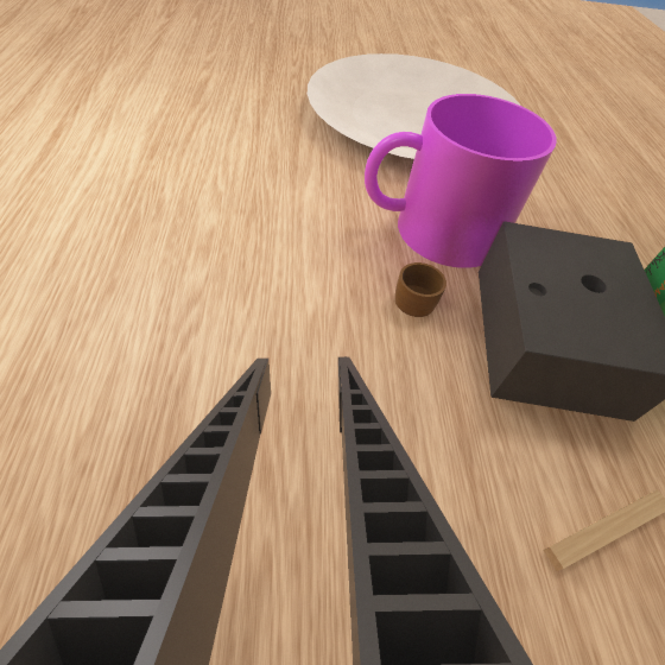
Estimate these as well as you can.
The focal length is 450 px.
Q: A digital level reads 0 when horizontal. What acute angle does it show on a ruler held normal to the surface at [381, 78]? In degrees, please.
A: ~71 deg
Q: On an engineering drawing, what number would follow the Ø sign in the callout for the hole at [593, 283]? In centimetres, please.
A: ~1.6 centimetres
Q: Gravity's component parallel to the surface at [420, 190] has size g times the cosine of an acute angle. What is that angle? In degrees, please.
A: ~0 deg
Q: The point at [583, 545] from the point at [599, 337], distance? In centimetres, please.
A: ~11.3 centimetres
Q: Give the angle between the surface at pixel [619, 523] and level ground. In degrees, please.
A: ~0 deg
